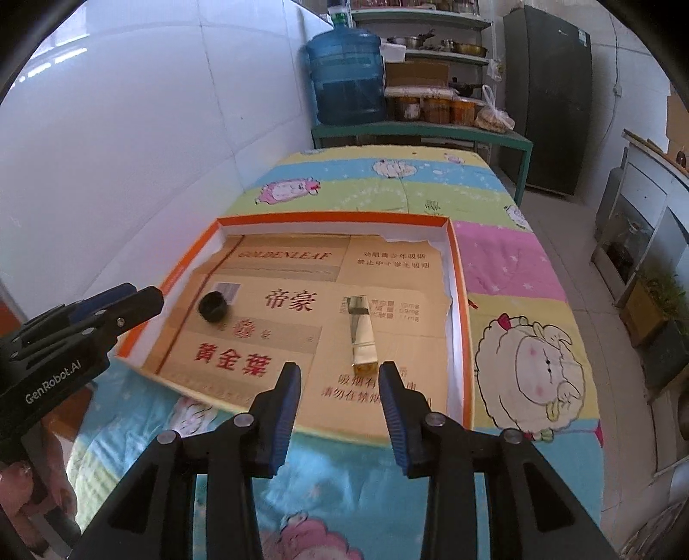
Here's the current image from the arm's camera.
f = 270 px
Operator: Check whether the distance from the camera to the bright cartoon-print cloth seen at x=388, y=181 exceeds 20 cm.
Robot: yes
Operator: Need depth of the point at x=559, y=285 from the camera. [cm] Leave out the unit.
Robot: 22.4
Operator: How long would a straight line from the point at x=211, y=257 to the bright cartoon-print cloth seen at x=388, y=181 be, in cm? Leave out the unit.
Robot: 30.9
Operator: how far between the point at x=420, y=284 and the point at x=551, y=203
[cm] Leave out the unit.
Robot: 195.2
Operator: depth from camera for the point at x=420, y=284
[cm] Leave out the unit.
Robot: 24.1
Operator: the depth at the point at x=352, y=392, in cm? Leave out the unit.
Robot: 18.1
